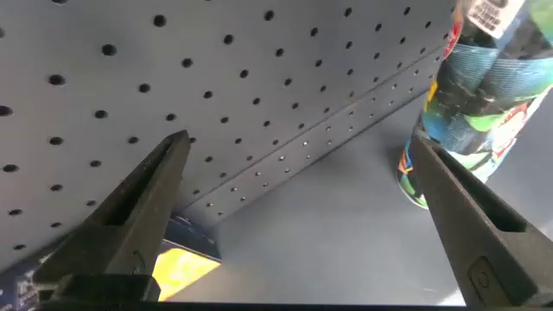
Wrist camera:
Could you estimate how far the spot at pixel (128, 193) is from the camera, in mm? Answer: about 90 millimeters
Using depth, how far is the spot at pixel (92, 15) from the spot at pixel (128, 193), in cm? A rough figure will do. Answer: about 7 centimeters
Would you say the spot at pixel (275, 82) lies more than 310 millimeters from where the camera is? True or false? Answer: false
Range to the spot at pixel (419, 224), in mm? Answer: about 228 millimeters
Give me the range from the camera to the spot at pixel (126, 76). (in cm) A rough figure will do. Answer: about 13 centimeters
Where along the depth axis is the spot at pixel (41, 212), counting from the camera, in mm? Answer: about 158 millimeters
